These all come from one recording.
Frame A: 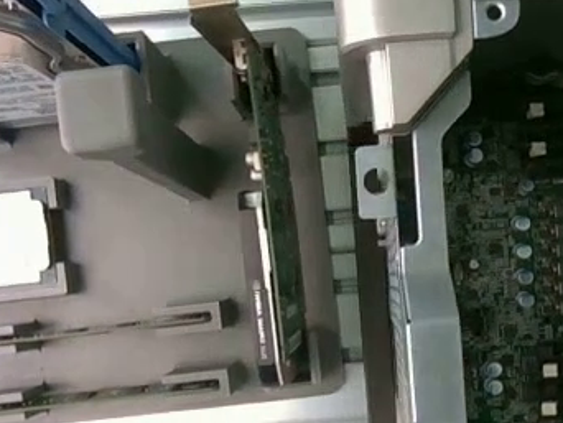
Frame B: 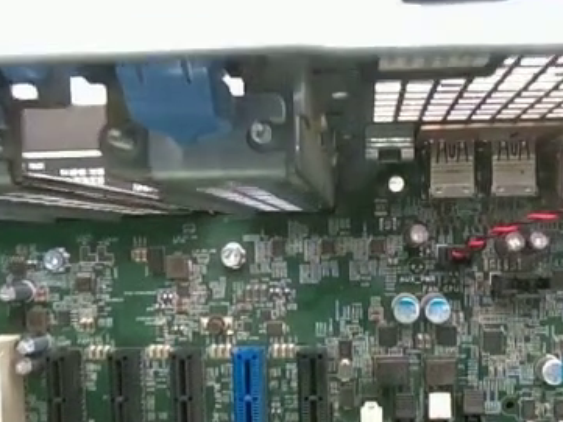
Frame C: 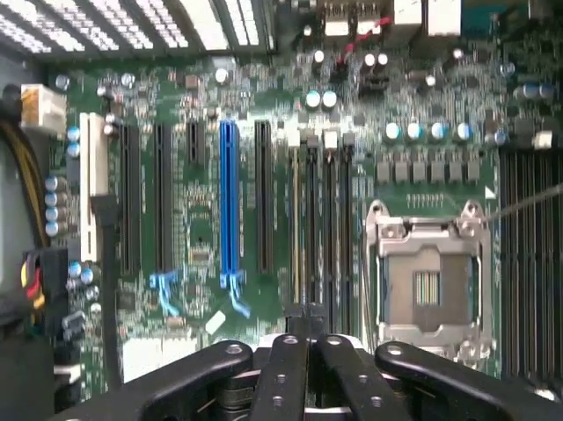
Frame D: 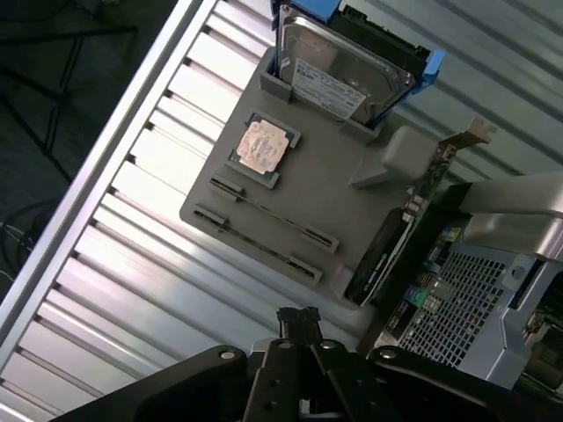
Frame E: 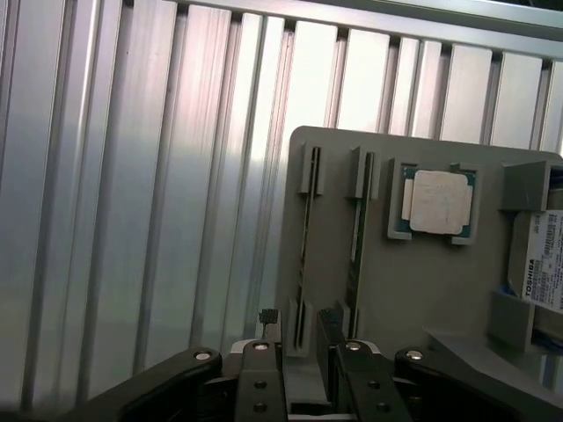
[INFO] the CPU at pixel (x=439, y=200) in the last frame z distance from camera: 9 in
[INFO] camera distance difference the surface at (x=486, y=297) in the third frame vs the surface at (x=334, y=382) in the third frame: 4 in
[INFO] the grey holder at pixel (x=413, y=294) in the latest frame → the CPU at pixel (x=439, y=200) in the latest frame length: 3 in
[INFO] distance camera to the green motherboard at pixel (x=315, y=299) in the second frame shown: 8 in
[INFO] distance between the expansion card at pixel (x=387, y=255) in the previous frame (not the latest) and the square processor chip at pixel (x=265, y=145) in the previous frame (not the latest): 6 in
